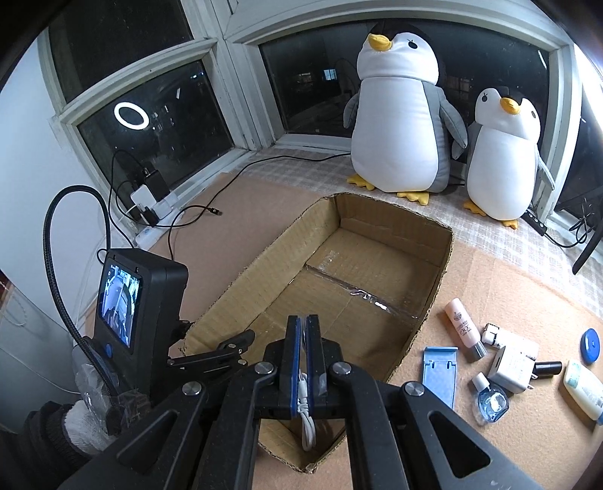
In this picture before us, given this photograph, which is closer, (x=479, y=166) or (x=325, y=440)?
(x=325, y=440)

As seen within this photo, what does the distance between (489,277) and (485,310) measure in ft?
0.165

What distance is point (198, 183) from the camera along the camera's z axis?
54.0 cm

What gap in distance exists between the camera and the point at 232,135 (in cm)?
58.3

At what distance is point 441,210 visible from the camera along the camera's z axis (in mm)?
318

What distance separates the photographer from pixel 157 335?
0.105m

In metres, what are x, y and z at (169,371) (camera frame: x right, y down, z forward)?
(-0.093, 0.076, 0.130)

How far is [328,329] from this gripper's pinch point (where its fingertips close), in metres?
0.116

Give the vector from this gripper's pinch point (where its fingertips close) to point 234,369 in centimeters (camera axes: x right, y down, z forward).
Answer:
(-5.3, 4.6, 3.2)

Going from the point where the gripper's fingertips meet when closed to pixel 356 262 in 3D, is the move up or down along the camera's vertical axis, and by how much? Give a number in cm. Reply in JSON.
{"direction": "up", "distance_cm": 3.5}

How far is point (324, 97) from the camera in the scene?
44.6 cm

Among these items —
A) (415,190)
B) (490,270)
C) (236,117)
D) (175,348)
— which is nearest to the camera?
(490,270)

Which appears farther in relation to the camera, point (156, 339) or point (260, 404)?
point (156, 339)

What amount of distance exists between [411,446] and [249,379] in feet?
0.188

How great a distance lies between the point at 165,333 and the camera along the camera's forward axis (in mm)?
111

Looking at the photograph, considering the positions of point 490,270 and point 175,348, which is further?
point 175,348

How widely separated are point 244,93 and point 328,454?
710mm

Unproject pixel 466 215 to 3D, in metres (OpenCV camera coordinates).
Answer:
(0.261, -0.075, 0.300)

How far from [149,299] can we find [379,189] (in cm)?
37.0

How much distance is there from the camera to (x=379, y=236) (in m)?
0.291

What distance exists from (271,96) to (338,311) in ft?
1.897

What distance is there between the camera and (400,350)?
7.99 inches

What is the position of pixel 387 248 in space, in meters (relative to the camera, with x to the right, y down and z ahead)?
(0.108, -0.018, 0.285)

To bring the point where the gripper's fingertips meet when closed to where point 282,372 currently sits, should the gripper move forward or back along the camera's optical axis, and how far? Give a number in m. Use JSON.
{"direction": "back", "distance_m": 0.052}

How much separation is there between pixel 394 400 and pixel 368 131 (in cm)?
35.8

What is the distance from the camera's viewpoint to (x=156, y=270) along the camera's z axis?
0.106 m

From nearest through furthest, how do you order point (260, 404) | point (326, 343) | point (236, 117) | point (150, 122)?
1. point (260, 404)
2. point (326, 343)
3. point (150, 122)
4. point (236, 117)
